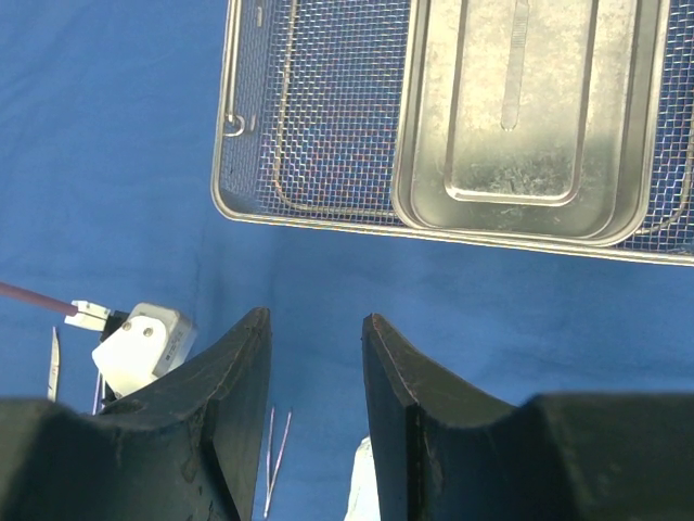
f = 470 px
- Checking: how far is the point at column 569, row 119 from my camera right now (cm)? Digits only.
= 34.7
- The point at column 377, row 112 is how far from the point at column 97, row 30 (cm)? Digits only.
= 31.5
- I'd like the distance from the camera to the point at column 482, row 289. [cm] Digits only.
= 36.4
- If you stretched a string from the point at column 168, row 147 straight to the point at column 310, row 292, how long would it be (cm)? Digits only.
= 20.0
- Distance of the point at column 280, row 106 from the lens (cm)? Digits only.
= 41.2
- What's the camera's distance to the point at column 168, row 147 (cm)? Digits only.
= 44.3
